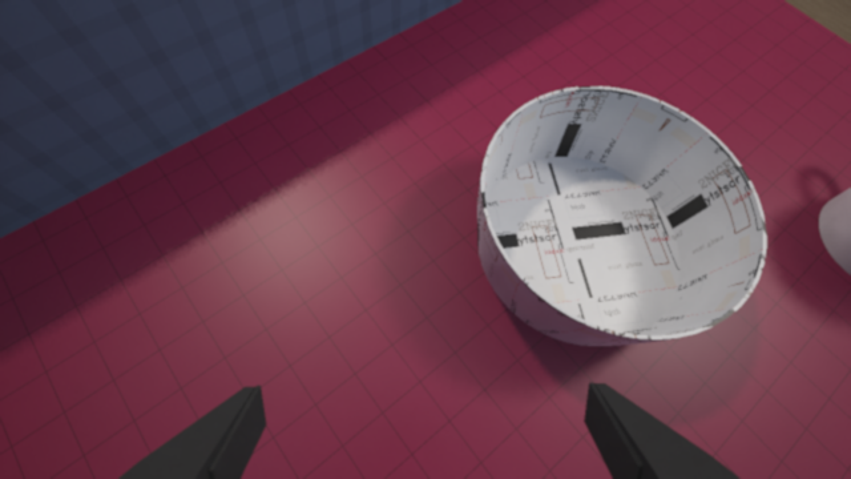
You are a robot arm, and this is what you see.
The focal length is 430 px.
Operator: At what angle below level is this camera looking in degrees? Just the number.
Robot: 66
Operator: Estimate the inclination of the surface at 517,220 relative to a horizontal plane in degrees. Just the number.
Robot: 0
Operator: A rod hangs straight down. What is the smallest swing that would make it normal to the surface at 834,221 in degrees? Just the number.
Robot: 86
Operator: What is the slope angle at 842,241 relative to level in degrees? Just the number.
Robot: 86
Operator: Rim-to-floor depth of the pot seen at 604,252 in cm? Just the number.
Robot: 7.1
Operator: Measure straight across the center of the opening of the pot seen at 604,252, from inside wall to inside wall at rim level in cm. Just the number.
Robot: 17.6
